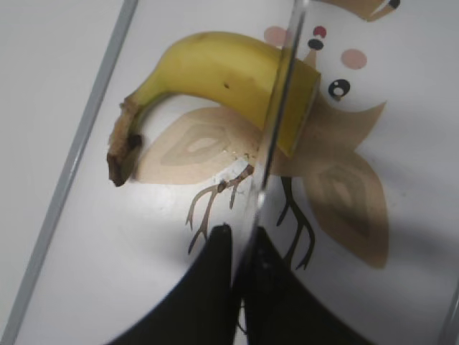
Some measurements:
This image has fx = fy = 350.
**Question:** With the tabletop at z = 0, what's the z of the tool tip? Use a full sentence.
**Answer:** To bring its tips level with the tabletop, the hand must descend 0.07 meters.

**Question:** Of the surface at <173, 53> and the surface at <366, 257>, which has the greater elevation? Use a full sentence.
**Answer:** The one that's higher is the surface at <173, 53>.

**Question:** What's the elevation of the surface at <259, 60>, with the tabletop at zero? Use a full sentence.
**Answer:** The surface at <259, 60> is 0.03 meters above the tabletop.

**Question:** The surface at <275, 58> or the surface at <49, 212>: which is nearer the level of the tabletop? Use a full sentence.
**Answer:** Of the surface at <275, 58> and the surface at <49, 212>, the surface at <49, 212> is lower.

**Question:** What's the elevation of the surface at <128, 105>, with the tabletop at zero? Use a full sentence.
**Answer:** Measured up from the tabletop, the surface at <128, 105> is at 0.02 meters.

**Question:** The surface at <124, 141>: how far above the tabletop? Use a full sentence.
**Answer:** Relative to the tabletop, the height of the surface at <124, 141> is 0.02 meters.

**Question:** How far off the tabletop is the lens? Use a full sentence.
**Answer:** The lens's height over the tabletop is 0.19 meters.

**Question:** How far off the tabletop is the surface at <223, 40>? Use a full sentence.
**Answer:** Measured up from the tabletop, the surface at <223, 40> is at 0.03 meters.

